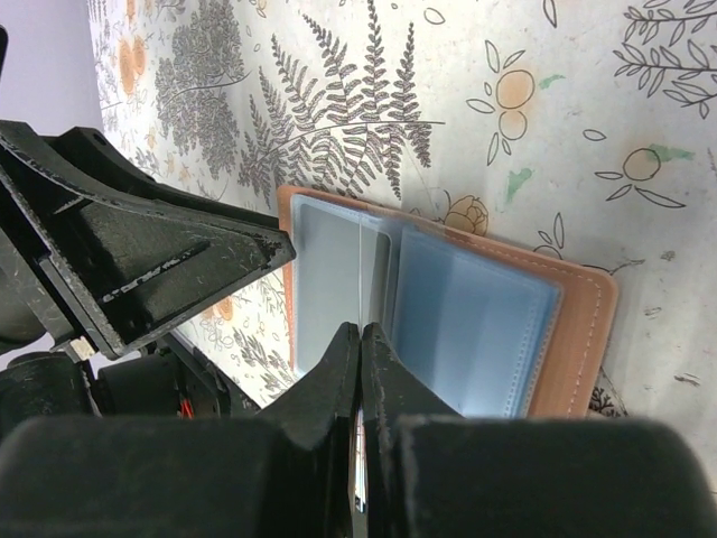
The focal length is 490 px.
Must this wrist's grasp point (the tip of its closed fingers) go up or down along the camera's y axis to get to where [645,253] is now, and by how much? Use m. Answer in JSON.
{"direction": "up", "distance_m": 0.024}

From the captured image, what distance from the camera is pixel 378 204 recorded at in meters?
0.20

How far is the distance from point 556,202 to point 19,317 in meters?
0.22

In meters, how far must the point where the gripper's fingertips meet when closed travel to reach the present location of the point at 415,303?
0.03

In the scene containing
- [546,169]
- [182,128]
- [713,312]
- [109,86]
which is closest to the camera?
[713,312]

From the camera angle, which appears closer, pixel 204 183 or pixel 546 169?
pixel 546 169

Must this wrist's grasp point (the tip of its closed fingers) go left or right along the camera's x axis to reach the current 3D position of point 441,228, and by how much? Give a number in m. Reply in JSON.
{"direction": "right", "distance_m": 0.029}

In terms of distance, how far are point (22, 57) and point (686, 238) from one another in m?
0.69

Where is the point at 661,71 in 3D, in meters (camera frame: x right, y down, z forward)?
(0.071, -0.046, 0.111)

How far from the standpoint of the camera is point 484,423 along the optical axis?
0.03 meters

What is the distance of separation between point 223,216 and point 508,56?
0.430 feet

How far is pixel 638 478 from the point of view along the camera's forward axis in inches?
1.20

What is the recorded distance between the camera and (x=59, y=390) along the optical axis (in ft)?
1.17

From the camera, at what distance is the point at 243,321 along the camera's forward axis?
1.059 ft

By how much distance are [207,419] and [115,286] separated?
0.20 meters

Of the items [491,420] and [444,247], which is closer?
[491,420]

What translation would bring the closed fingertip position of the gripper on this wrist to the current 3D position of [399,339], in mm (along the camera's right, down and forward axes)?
(15, 7, 35)

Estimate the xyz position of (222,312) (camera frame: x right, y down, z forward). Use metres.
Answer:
(-0.099, 0.031, 0.352)

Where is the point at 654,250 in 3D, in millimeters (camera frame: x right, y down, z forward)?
(74, -5, 119)

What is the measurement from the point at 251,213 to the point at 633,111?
17.3 cm

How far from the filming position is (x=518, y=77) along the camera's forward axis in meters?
0.14

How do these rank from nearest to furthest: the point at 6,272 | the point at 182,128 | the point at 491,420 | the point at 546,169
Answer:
the point at 491,420
the point at 546,169
the point at 6,272
the point at 182,128

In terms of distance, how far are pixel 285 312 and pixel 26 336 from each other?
123mm

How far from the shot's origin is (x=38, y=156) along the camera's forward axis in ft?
0.61

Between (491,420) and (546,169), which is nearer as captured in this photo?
(491,420)

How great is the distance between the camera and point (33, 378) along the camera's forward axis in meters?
0.35

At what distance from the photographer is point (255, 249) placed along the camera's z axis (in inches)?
8.30
